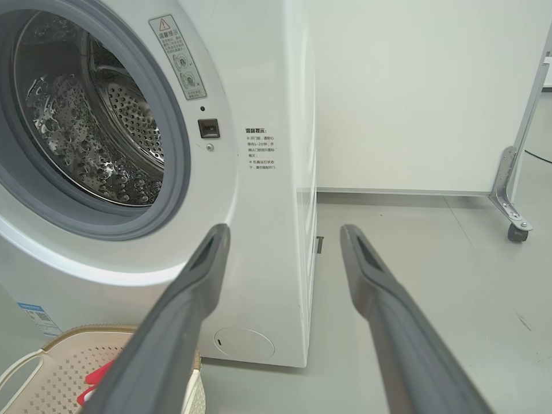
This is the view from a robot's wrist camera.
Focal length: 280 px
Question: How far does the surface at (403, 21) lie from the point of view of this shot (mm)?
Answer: 680 millimeters

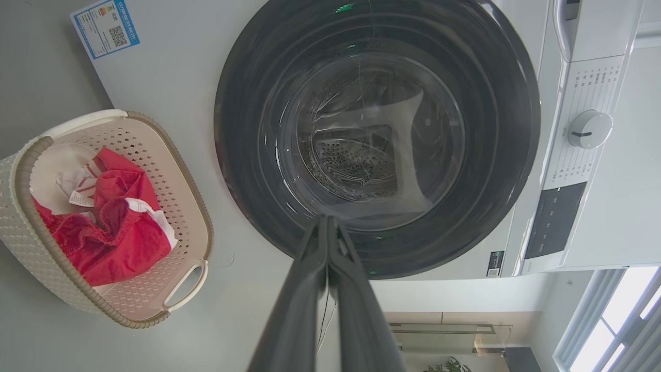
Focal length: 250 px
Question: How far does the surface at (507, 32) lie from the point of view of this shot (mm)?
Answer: 288 millimeters

